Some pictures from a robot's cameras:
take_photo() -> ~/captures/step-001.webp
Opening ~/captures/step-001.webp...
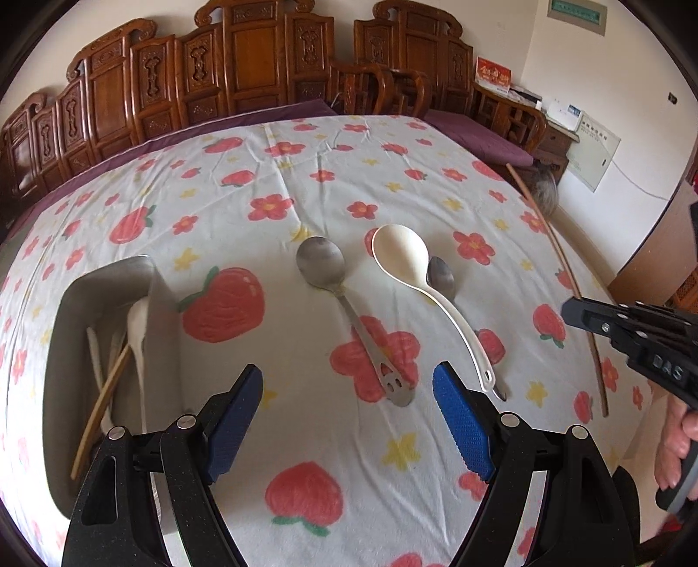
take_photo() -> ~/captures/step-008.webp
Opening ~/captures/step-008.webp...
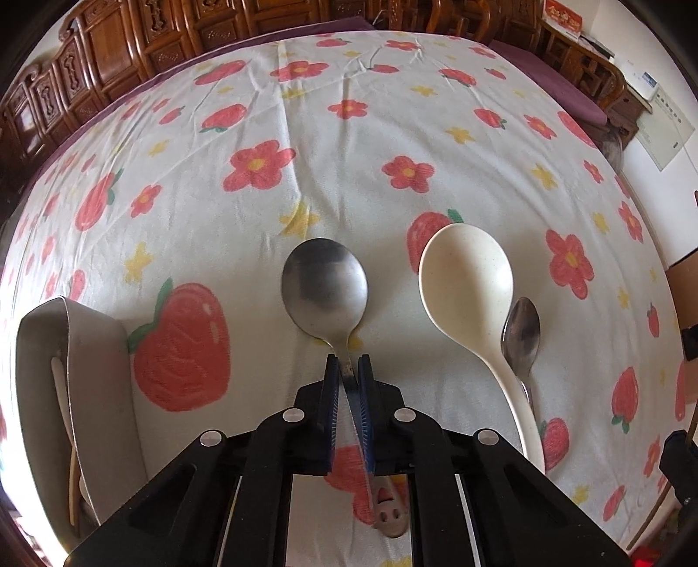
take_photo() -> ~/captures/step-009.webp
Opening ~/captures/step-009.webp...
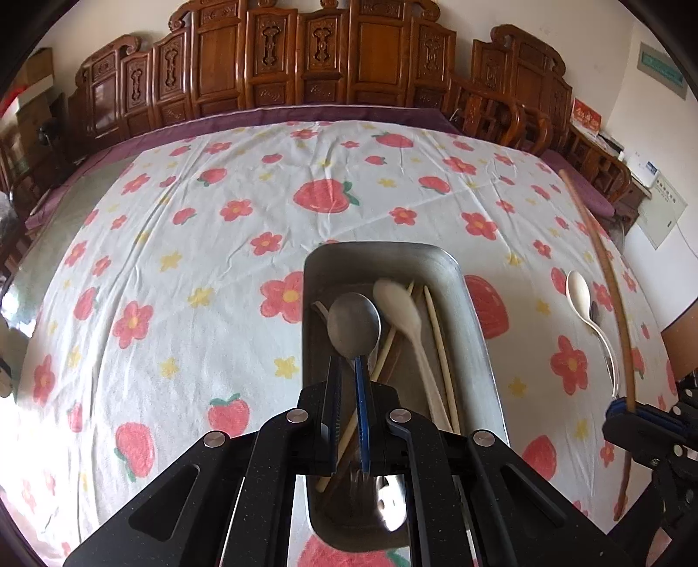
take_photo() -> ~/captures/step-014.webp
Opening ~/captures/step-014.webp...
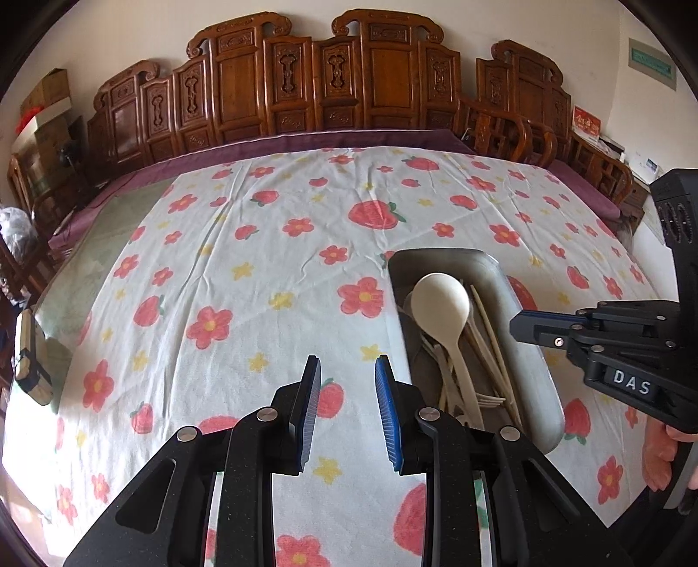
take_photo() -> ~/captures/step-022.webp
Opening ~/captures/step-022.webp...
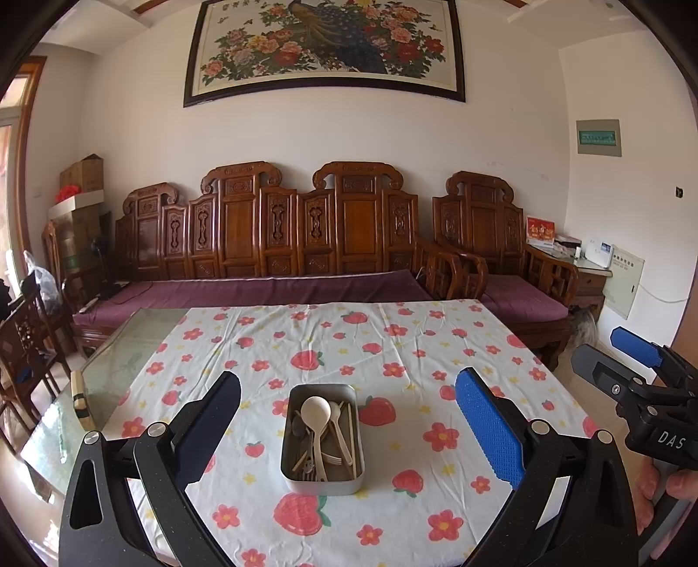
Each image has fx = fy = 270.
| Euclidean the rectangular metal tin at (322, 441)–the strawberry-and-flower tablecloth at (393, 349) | 32.9 cm |
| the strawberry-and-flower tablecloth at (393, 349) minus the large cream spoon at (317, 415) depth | 23.9 cm |
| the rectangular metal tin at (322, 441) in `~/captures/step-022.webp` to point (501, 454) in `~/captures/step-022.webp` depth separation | 35.4 cm |
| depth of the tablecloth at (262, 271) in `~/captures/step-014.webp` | 31.4 cm |
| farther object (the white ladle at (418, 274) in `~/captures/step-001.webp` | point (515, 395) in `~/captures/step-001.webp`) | the white ladle at (418, 274) in `~/captures/step-001.webp` |
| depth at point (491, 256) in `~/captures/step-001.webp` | 27.9 cm |
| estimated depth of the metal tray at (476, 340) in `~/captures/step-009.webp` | 17.2 cm |
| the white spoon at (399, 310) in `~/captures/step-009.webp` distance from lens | 21.9 cm |
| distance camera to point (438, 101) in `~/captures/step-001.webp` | 108.5 cm |
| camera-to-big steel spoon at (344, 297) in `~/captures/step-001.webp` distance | 22.8 cm |
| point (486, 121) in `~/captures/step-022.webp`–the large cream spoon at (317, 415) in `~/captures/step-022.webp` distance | 189.8 cm |
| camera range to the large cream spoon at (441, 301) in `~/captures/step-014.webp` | 23.6 cm |
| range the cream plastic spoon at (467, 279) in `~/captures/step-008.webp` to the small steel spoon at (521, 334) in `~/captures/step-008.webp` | 4.4 cm |
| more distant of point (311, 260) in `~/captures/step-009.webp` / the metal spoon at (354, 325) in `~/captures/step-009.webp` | point (311, 260) in `~/captures/step-009.webp` |
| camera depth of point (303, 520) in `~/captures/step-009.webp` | 13.5 cm |
